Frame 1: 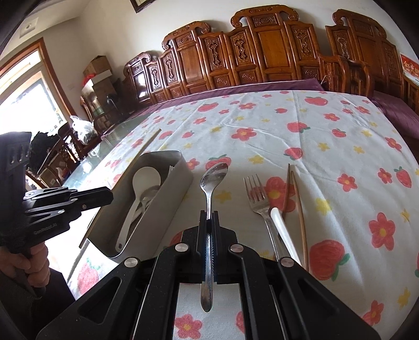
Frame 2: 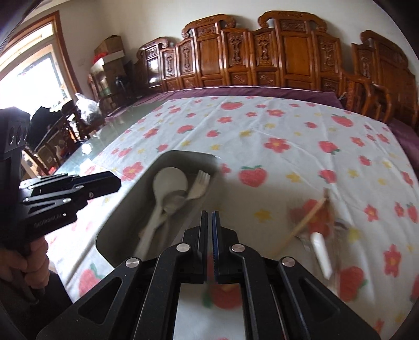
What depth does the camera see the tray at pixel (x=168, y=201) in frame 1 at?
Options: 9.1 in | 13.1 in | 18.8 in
9.1 in
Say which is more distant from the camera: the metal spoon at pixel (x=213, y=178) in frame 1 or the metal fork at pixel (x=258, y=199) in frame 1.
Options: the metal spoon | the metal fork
the metal fork
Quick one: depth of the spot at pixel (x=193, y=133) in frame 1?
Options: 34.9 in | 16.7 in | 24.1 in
16.7 in
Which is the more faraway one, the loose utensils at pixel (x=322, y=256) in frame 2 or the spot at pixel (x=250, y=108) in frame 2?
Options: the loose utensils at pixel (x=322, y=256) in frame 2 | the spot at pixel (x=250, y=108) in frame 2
the spot at pixel (x=250, y=108) in frame 2
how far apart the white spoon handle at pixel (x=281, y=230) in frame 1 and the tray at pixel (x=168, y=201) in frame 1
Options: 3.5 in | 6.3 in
6.3 in
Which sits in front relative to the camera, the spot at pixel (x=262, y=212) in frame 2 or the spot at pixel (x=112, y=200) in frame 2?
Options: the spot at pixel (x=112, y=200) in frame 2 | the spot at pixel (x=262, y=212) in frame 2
the spot at pixel (x=262, y=212) in frame 2
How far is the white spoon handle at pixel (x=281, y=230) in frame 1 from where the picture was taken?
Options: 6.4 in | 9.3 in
6.4 in
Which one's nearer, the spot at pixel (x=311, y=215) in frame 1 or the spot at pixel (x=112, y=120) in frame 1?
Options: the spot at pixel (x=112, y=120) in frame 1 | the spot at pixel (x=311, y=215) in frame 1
the spot at pixel (x=311, y=215) in frame 1
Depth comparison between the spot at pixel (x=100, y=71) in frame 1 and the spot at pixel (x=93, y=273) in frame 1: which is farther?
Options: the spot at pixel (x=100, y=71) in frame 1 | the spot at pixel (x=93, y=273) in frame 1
the spot at pixel (x=100, y=71) in frame 1
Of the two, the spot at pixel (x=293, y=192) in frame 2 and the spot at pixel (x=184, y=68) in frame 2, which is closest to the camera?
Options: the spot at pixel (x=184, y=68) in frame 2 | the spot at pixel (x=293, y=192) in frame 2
the spot at pixel (x=293, y=192) in frame 2
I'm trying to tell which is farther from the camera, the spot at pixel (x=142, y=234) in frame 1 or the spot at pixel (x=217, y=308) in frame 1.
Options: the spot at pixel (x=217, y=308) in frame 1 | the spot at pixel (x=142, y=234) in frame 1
the spot at pixel (x=142, y=234) in frame 1
